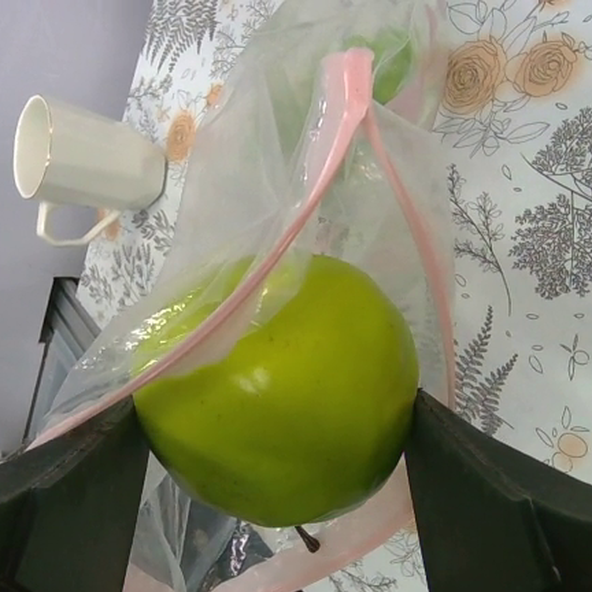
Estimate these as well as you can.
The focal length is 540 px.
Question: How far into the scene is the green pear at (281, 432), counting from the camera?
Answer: roughly 11.7cm

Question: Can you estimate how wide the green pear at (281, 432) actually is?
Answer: roughly 6.7cm

